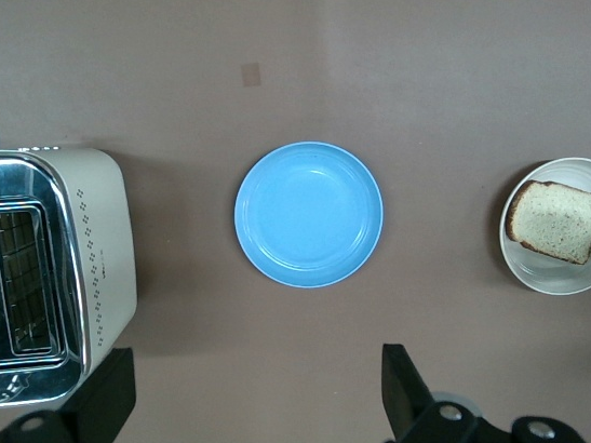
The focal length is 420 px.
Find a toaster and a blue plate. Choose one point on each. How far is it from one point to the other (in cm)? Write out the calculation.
Toaster: at (94, 258), depth ~ 42.9 cm
Blue plate: at (309, 214), depth ~ 57.6 cm
Difference across the image ~ 23.2 cm
Depth difference = 57.6 - 42.9 = 14.7 cm
Straight-line distance = sqrt(difference across the image**2 + depth difference**2) = sqrt(23.2**2 + 14.7**2) = 27.5 cm
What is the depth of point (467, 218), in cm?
59.8
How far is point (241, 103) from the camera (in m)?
0.56
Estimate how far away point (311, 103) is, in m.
0.56
